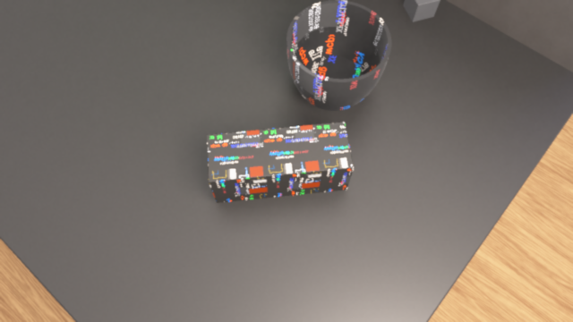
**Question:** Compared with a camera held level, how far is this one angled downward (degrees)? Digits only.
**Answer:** 64

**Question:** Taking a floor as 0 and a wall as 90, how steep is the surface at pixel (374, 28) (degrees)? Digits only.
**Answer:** 88

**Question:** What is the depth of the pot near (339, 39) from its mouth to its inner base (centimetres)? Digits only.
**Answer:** 8.9

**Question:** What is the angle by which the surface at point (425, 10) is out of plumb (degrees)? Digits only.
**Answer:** 0

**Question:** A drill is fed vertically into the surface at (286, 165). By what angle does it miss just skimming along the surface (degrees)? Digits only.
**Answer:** 90

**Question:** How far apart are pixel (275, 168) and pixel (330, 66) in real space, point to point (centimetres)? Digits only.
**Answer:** 22.1

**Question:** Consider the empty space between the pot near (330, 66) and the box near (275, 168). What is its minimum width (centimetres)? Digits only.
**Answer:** 4.2

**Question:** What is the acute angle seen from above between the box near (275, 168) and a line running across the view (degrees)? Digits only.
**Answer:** 6

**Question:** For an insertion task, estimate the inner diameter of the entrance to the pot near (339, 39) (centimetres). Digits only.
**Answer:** 12.3

